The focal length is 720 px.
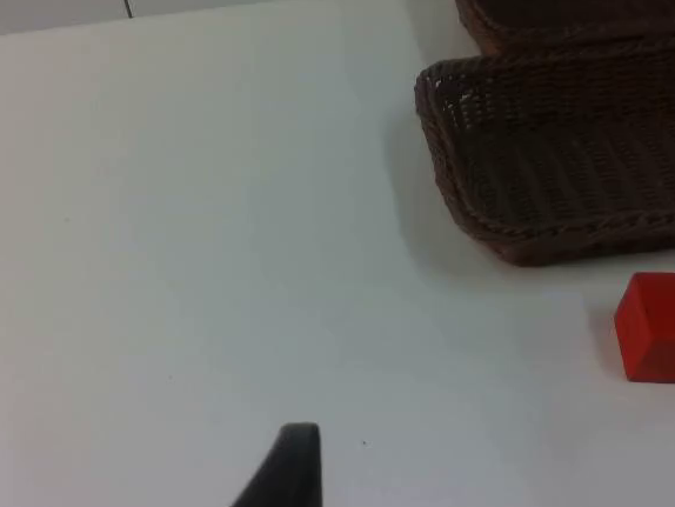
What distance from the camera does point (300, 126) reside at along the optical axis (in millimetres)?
617

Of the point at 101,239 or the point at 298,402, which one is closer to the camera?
the point at 298,402

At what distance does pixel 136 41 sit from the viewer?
27.93 inches

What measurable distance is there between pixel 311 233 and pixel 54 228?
19.4 cm

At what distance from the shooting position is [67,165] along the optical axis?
59.5cm

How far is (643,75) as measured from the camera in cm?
57.1

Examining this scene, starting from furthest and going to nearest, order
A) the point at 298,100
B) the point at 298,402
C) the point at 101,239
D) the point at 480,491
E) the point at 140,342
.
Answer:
the point at 298,100
the point at 101,239
the point at 140,342
the point at 298,402
the point at 480,491

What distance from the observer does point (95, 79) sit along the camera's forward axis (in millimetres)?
671

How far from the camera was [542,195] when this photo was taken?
53.2cm

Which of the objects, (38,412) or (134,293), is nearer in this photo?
(38,412)

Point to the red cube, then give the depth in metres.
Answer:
[665,328], 0.409 metres

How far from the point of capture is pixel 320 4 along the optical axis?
741 millimetres

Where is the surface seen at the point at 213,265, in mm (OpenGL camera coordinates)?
(-89, -8, -518)

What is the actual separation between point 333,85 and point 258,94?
6.8cm

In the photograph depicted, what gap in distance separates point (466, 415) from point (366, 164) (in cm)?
23.3

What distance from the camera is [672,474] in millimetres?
403

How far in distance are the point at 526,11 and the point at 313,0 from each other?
8.33 inches

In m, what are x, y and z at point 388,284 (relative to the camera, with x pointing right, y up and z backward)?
(0.036, -0.021, -0.500)
